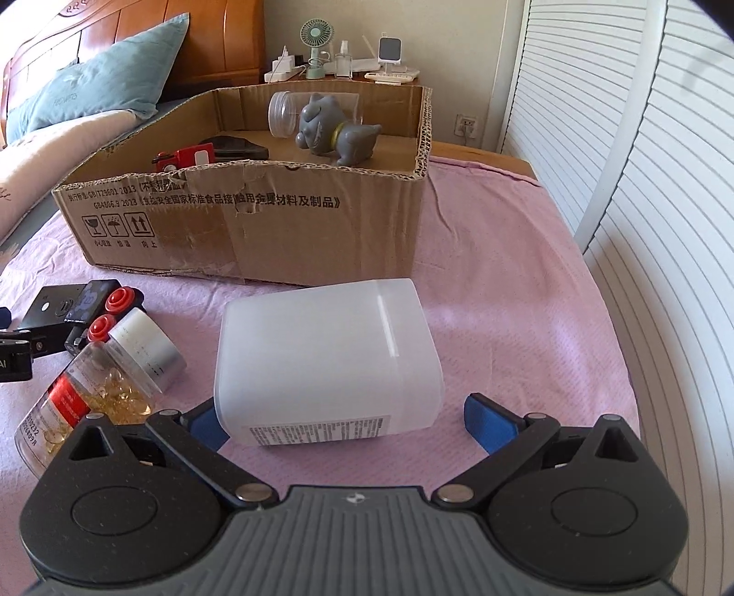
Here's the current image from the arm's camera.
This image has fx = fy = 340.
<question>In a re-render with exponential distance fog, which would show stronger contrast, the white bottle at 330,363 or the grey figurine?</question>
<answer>the white bottle</answer>
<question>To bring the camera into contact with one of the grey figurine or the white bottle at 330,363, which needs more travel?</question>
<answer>the grey figurine</answer>
